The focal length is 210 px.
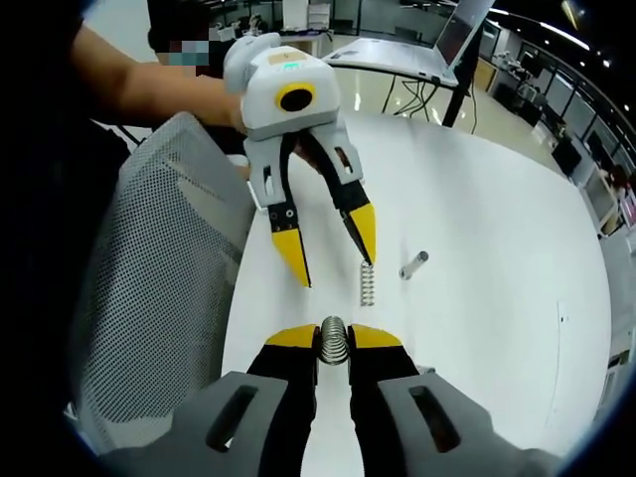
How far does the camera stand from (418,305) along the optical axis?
0.222 m

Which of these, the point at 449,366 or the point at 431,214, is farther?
the point at 431,214

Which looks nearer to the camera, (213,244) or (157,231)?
(157,231)

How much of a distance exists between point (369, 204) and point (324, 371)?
174 millimetres

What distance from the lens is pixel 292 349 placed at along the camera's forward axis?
8.1 centimetres

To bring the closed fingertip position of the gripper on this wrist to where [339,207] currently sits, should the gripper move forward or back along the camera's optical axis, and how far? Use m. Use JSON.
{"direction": "forward", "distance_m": 0.041}

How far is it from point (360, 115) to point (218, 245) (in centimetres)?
39.8

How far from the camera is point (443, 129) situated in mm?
410

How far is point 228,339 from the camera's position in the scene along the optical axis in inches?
8.14

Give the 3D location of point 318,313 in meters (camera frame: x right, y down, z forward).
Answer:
(-0.008, 0.086, 0.222)

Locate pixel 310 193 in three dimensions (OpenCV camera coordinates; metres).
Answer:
(-0.023, -0.063, 0.305)

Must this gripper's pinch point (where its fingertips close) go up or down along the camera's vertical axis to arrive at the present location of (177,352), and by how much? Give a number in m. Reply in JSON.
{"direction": "down", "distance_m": 0.070}

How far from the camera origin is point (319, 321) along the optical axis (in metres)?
0.218

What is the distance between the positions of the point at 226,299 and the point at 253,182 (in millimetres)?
185

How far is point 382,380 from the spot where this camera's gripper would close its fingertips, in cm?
7.1

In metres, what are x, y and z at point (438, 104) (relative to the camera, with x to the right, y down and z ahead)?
(1.247, -1.451, 1.752)

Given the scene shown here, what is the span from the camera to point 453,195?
0.306 m

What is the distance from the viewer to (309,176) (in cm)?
32.3

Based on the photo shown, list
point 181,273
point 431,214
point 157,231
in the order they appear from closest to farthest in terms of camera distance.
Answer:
1. point 157,231
2. point 181,273
3. point 431,214

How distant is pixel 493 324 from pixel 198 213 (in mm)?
410

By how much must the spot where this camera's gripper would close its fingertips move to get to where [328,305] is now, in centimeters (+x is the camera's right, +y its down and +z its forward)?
(-0.1, 1.6, 10.1)

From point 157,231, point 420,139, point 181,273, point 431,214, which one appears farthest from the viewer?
point 420,139

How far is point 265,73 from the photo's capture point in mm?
95

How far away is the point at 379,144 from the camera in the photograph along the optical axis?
0.365 meters

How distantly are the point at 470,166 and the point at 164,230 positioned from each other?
52.2 centimetres

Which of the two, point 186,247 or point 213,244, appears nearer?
point 186,247

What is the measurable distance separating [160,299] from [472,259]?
15.47 inches
